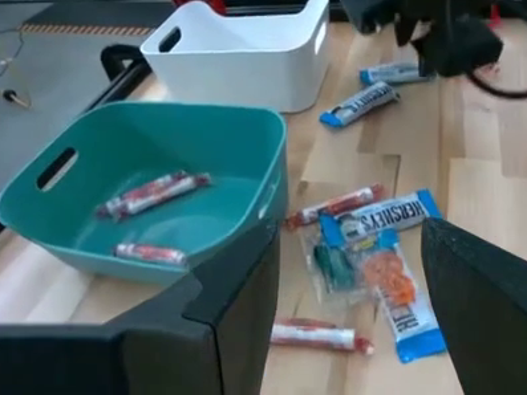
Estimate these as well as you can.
Q: Tell me how to nudge the arm so it's aiming right at the slim red-and-white candy stick at column 299, row 333.
Options: 2.0 cm left / 14.6 cm down | 2.0 cm left / 14.6 cm up
A: 2.0 cm left / 14.6 cm down
Q: Need depth of the slim red-and-white candy stick at column 299, row 333 from the camera.
Options: 3.8 cm | 27.9 cm | 7.3 cm | 14.3 cm
A: 27.9 cm
Q: gap between jaw tips and the teal tray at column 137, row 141?
Options: 59.3 cm | 20.5 cm | 34.9 cm | 12.1 cm
A: 34.9 cm
